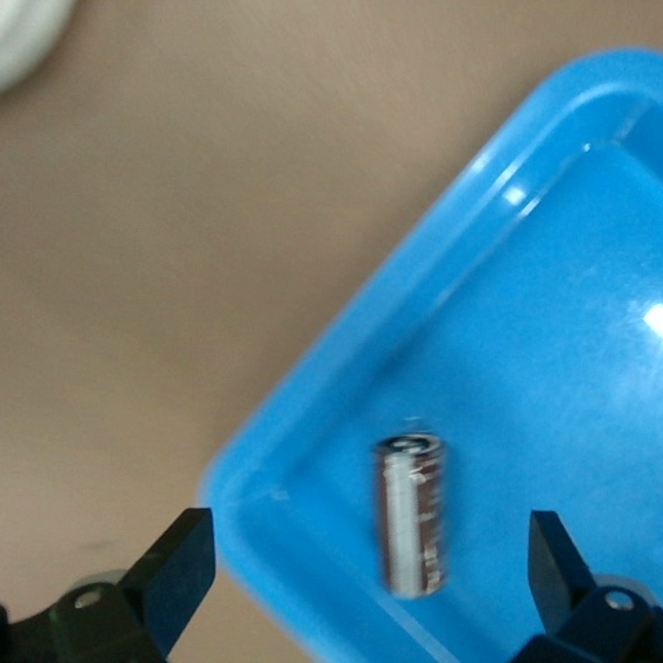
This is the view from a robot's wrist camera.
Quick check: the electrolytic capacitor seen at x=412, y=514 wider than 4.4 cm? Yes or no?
no
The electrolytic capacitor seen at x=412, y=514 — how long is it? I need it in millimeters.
67 mm
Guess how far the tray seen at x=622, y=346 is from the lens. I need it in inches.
8.5 in
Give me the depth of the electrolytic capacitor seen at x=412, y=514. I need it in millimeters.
215 mm
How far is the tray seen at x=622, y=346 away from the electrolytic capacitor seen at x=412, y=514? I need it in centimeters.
10.9 cm
